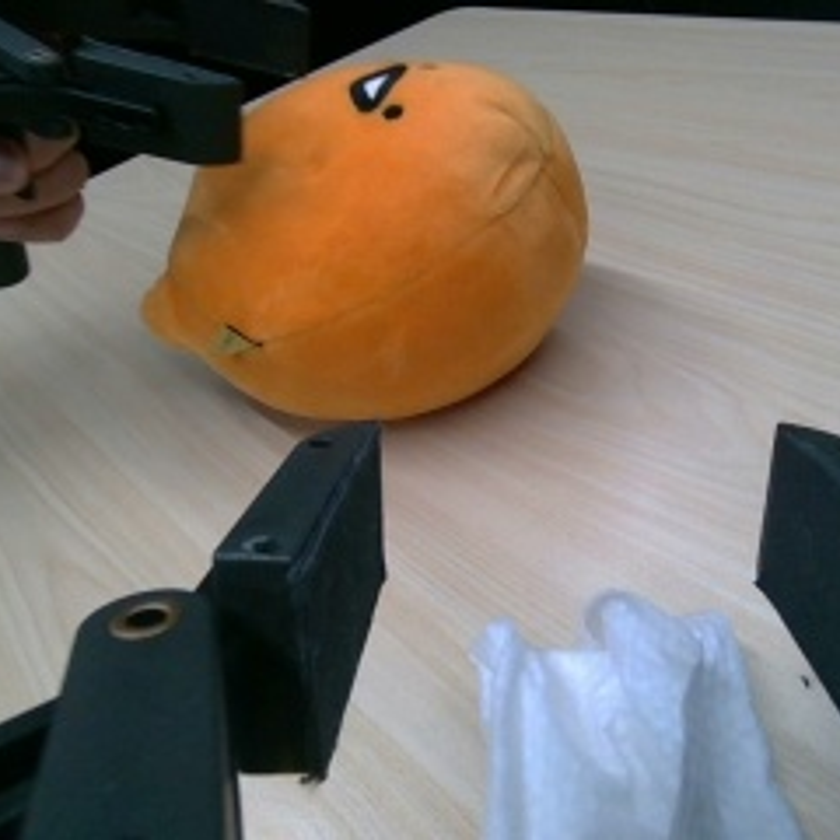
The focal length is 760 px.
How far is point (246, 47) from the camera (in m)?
0.26
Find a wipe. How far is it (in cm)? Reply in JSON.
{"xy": [628, 740], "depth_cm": 14.6}
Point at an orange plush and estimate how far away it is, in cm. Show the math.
Pixel: (369, 281)
Edge pixels: (308, 414), (454, 65)
Span in pixels = sqrt((454 - 308)^2 + (414 - 65)^2) = 378 px
True span: about 11.3 cm
Distance = focal length * true span / span in pixels = 760 * 11.3 / 378 = 22.7 cm
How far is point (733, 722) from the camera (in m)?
0.16
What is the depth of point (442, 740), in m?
0.18
